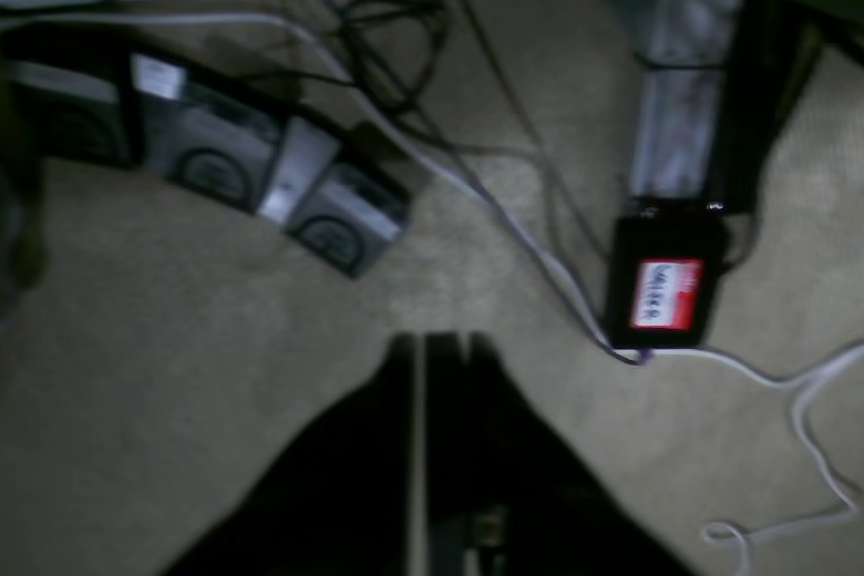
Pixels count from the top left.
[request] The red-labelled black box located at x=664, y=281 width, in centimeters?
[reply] I'd say 10.0cm.
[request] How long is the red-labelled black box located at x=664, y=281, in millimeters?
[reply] Around 144mm long.
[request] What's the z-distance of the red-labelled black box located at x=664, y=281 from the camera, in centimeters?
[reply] Approximately 56.6cm.
